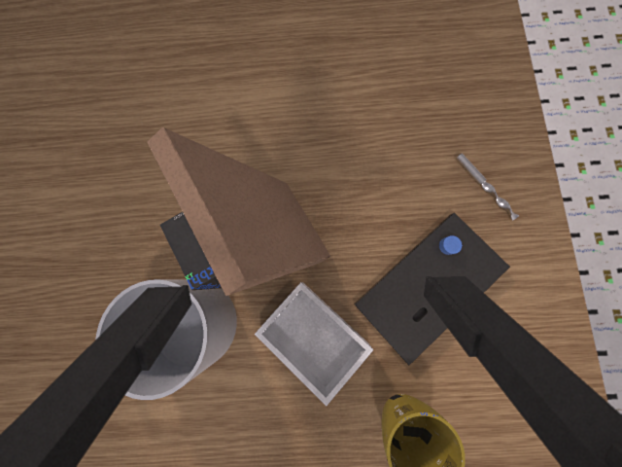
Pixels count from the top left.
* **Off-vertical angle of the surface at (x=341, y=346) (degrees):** 90
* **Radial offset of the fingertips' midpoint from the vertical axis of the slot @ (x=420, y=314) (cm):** 10.7
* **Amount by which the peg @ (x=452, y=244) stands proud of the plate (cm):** 1.0
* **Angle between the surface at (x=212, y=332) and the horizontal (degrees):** 90
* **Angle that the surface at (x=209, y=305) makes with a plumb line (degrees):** 0
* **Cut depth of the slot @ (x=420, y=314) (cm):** 0.7
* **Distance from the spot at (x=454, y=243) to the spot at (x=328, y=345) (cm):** 16.3
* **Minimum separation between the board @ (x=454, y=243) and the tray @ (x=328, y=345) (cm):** 1.5
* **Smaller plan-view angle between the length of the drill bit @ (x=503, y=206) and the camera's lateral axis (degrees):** 53
